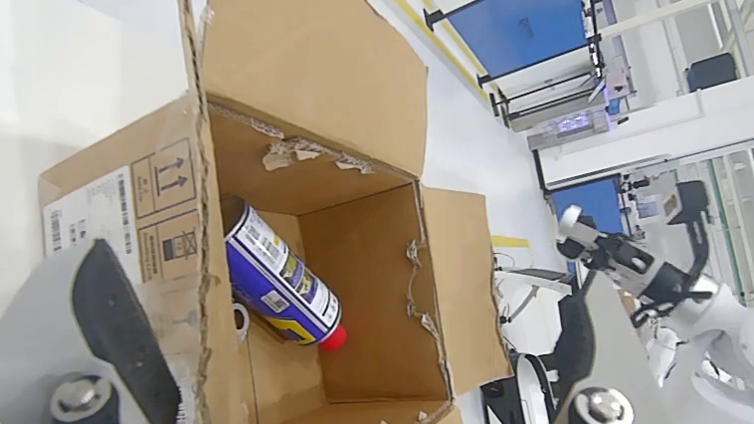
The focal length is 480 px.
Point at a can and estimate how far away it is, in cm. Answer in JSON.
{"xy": [274, 282], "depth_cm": 42.4}
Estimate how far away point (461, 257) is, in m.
0.538
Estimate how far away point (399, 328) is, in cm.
49.7
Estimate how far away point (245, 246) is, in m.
0.398
